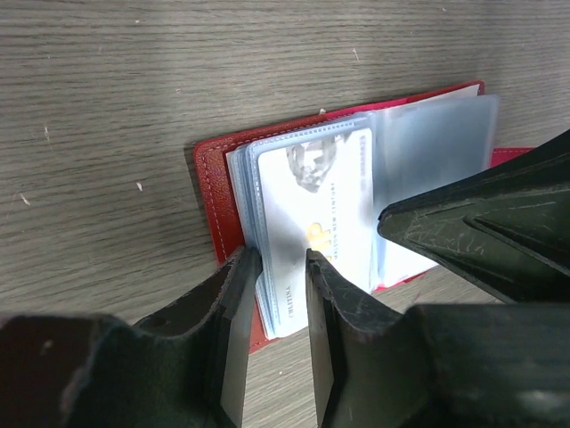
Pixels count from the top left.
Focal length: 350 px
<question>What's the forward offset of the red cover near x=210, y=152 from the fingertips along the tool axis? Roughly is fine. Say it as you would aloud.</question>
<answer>Two centimetres</answer>
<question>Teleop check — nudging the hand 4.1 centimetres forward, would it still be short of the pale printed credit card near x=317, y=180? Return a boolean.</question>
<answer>False</answer>
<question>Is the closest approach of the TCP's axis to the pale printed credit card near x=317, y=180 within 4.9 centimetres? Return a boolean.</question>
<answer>True</answer>
